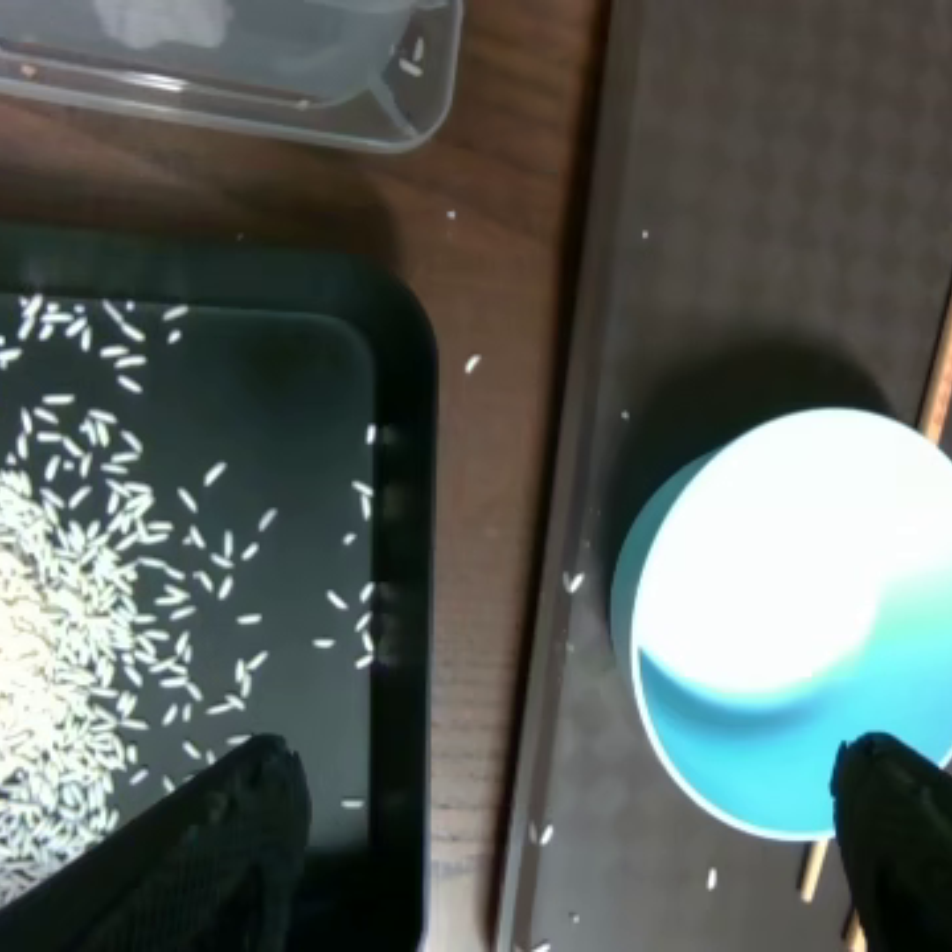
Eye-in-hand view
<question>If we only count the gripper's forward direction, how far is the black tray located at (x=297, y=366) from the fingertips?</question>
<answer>5.9 in</answer>
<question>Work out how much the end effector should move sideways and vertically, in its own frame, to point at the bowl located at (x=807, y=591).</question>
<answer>right 3.2 in, down 3.3 in</answer>
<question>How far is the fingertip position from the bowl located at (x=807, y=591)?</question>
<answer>8.0 in</answer>
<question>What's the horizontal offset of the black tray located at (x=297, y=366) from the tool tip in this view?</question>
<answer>left 2.8 in</answer>
